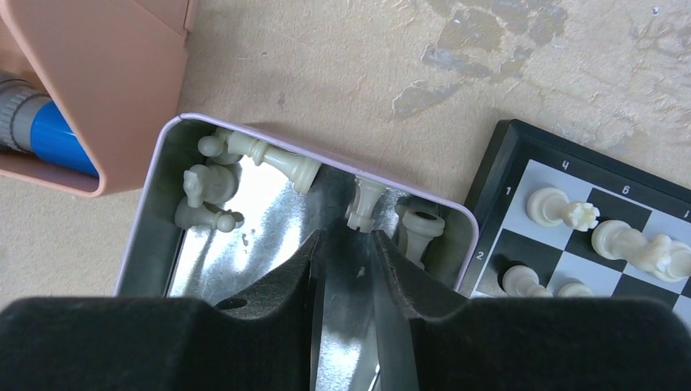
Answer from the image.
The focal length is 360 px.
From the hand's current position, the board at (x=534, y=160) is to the right.
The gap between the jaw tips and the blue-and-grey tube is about 126mm.
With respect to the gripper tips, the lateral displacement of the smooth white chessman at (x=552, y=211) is 87mm right.
